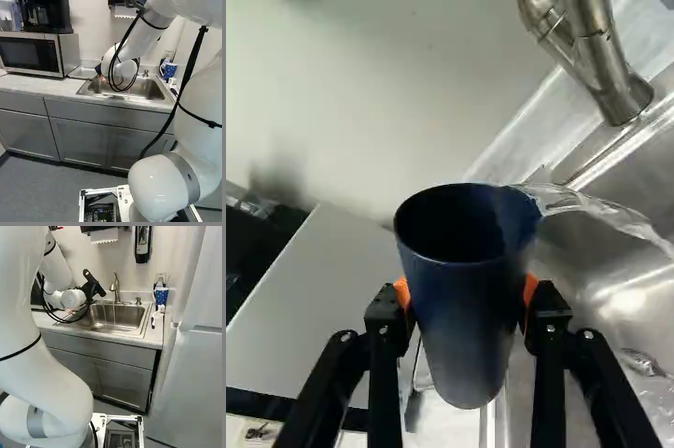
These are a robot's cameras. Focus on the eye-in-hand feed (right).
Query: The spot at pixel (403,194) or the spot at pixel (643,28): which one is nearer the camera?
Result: the spot at pixel (643,28)
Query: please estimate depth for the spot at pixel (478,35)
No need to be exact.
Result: 0.33 m
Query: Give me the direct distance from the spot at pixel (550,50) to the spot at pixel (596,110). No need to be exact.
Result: 0.16 m
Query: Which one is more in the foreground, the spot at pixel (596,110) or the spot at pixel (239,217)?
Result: the spot at pixel (596,110)
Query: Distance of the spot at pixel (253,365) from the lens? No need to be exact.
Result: 0.31 m
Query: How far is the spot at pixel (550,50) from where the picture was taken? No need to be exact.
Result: 0.24 m
